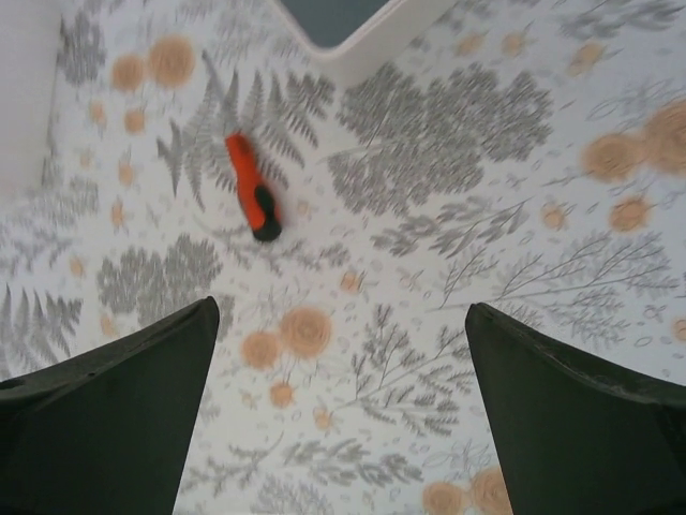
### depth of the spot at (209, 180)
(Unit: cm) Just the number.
33.1

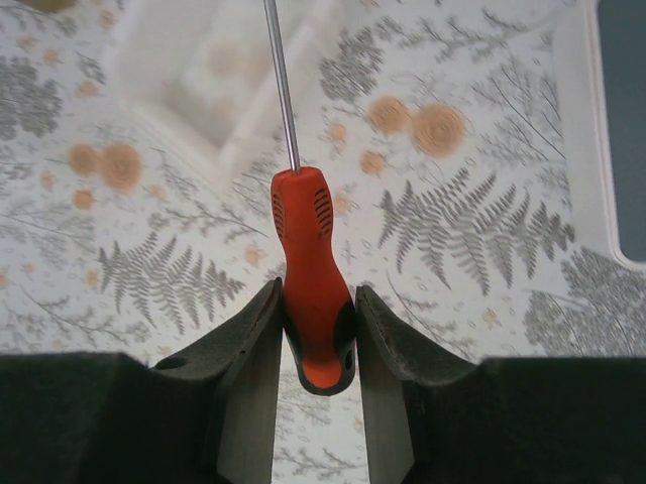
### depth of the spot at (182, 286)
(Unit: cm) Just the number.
38.7

